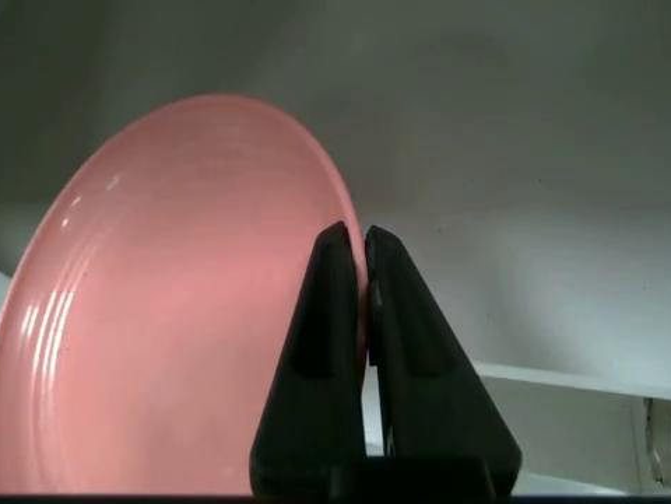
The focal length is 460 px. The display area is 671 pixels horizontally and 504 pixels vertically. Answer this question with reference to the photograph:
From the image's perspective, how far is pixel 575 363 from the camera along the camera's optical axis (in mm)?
184

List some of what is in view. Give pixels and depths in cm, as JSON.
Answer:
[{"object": "plate", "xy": [147, 308], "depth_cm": 16.3}]

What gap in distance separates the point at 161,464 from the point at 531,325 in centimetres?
15.2

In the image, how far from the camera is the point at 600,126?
230 millimetres

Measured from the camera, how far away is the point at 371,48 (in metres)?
0.306

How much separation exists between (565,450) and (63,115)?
1.720 ft

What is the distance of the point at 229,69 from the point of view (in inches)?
13.44

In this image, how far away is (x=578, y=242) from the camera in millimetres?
204

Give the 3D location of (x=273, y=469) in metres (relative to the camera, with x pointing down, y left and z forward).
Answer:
(0.031, 0.009, 0.065)

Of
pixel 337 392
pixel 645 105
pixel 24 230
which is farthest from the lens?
pixel 24 230

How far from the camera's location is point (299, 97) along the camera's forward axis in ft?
0.984

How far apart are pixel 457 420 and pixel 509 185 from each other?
0.179 meters

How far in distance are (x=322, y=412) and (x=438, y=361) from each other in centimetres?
2.4

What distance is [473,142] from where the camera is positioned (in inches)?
9.67

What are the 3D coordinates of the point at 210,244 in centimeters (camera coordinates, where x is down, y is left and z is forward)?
(-0.3, 4.3, 15.5)

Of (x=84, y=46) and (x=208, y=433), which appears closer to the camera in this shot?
(x=208, y=433)

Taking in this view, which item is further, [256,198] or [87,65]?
[87,65]

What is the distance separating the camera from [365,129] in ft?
0.886
